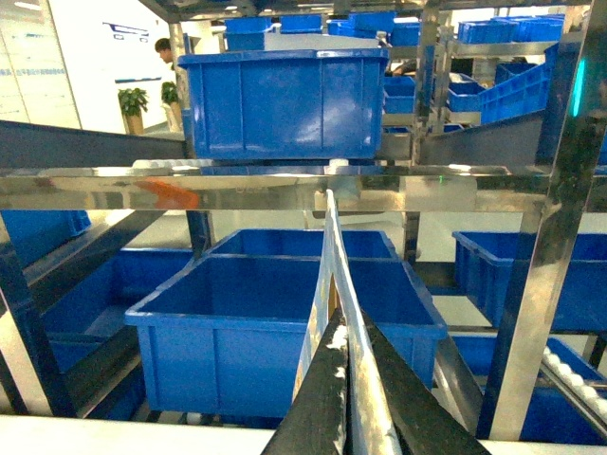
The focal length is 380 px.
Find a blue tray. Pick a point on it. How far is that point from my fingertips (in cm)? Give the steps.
Where the fingertips would meet: pixel (346, 320), depth ≈ 10.0 cm
Blue tray: pixel (277, 104), depth ≈ 63.2 cm
Forward = object depth - fingertip depth = 63.2 - 10.0 = 53.2 cm
Right of the fingertips ≈ -6.8 cm
Down from the fingertips ≈ -23.7 cm
Total distance = √(forward² + right² + down²) = √(53.2² + (-6.8)² + (-23.7)²) = 58.6 cm
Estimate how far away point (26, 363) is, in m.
0.506
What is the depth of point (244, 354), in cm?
55.7
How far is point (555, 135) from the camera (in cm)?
34.1
